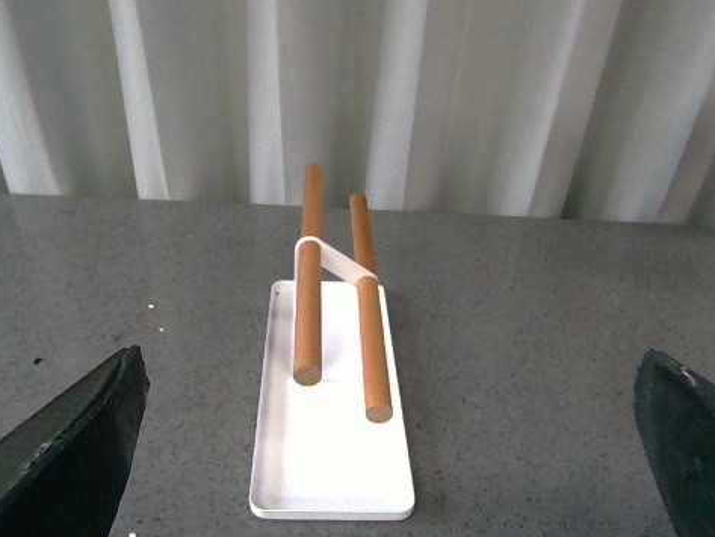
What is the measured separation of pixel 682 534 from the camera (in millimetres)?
92

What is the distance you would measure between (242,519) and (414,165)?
17.61 inches

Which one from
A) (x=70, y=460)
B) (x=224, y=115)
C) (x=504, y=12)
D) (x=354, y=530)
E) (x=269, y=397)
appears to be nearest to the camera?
(x=70, y=460)

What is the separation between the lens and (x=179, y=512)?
380mm

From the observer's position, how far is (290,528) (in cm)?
37.7

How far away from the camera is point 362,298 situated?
40.0 cm

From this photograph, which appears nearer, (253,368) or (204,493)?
(204,493)

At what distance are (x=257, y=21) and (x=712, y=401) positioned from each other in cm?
60.2

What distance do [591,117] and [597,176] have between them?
0.285ft

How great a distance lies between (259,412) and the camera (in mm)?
446

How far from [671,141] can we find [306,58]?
41.3 centimetres

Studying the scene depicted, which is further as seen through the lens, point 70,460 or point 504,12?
point 504,12

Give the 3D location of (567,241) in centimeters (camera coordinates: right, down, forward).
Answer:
(24.4, -3.2, 71.3)

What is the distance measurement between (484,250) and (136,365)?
61.0 cm

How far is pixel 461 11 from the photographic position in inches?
23.98

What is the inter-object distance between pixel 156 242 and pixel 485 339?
35.9 cm

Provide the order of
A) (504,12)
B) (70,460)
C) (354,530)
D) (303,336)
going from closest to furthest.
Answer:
1. (70,460)
2. (303,336)
3. (354,530)
4. (504,12)

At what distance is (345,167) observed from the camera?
0.728 metres

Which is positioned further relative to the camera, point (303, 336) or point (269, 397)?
point (269, 397)

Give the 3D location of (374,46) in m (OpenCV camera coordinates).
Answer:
(0.018, -0.238, 0.639)

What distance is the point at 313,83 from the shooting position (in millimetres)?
645

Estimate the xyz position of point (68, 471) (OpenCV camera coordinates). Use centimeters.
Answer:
(-3.6, 2.5, 7.5)

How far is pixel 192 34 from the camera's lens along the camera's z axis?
62.6 centimetres
